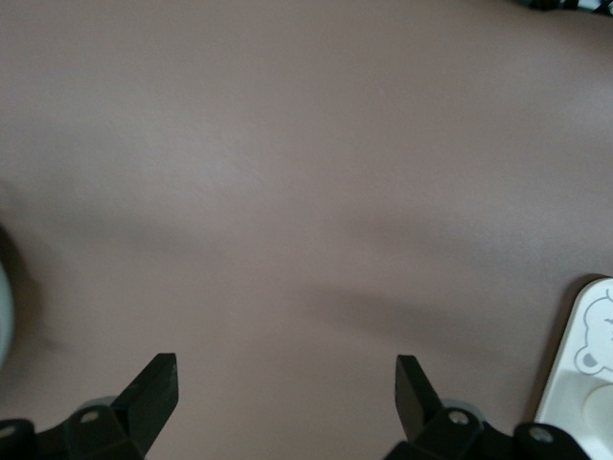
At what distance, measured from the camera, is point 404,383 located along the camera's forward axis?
13.5 cm

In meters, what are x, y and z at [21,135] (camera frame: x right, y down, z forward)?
(-0.296, -0.101, 0.379)

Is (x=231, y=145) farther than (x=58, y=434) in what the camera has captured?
Yes

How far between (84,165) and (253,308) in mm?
228

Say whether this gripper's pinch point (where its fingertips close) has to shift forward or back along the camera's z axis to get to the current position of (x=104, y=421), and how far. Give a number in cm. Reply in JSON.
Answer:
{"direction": "back", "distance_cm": 6.2}

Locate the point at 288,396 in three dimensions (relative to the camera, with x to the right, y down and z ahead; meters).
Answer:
(-0.022, 0.173, 0.395)

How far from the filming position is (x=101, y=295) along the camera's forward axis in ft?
1.285

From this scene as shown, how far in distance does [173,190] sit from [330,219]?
0.535 feet

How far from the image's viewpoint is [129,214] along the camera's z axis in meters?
0.383

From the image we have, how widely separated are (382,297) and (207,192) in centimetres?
20.9

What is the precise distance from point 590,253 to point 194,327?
0.412 meters

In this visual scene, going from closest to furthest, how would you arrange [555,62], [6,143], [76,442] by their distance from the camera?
[76,442]
[555,62]
[6,143]

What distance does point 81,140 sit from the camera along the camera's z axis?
37.7cm

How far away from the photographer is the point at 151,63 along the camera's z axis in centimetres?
36.8

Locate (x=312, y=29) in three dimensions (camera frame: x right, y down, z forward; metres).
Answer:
(0.003, -0.199, 0.359)

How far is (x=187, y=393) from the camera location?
0.398m

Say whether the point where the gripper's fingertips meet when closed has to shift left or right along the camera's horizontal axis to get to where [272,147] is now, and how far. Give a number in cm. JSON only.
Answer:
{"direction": "left", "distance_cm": 2.7}

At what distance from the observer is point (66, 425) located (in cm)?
10.2

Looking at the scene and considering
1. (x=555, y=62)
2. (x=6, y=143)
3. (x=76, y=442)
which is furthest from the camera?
(x=6, y=143)

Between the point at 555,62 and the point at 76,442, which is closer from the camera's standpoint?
the point at 76,442

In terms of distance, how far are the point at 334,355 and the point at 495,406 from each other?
179mm

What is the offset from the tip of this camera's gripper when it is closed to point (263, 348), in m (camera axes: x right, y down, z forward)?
(-0.038, 0.058, 0.227)

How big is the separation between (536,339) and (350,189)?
248mm

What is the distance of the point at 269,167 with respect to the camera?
373 millimetres

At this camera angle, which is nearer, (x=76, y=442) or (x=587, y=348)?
(x=76, y=442)

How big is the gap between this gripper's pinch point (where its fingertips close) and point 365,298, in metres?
0.228

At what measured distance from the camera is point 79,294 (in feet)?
1.287
